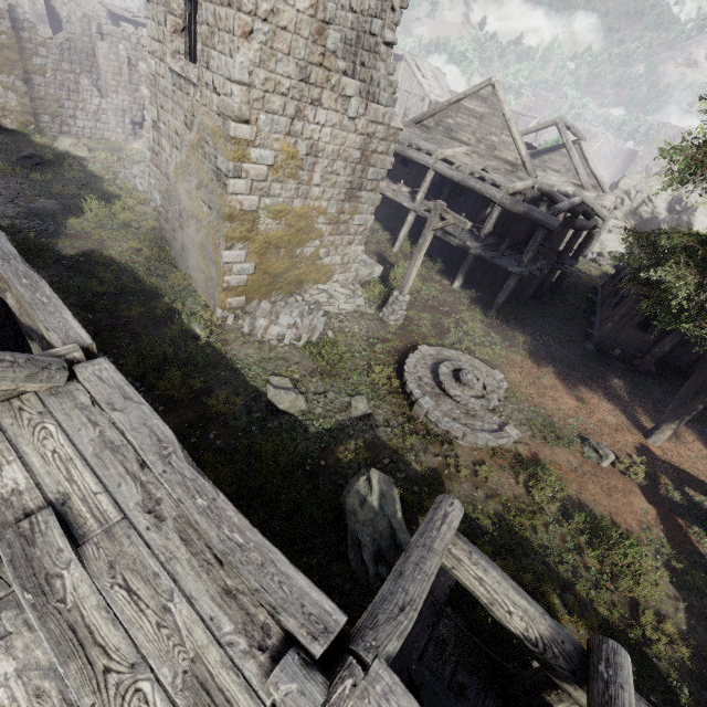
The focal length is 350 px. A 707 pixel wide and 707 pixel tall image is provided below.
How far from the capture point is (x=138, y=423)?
4.17m

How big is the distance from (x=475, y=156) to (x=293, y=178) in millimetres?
12806

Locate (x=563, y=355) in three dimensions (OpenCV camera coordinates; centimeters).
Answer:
(928, 7, 1559)

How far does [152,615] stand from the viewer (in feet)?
9.60

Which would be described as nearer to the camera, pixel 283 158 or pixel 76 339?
pixel 76 339

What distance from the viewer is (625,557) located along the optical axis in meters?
7.99

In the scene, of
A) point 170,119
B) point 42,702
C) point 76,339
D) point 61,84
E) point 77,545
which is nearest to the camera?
point 42,702

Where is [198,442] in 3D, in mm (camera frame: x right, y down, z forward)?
(-3454, 1979, 7867)

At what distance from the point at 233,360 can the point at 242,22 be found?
25.6 feet

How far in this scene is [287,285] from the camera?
13.1 meters

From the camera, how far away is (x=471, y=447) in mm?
10117

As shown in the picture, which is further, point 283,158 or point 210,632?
point 283,158

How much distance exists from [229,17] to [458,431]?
1123cm

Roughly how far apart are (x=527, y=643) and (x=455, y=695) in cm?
205

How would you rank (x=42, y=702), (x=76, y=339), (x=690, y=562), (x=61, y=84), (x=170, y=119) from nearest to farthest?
(x=42, y=702), (x=76, y=339), (x=690, y=562), (x=170, y=119), (x=61, y=84)

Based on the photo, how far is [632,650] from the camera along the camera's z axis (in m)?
6.87

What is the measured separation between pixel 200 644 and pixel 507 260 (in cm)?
1774

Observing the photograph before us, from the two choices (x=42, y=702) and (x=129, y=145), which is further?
(x=129, y=145)

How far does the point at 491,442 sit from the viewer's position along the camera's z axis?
32.6 feet

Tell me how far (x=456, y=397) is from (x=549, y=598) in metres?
5.06

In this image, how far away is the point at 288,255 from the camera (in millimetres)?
12273

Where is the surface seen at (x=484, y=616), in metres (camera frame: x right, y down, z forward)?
(2.30, 4.63, 6.21)

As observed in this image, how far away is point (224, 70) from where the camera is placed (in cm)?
830
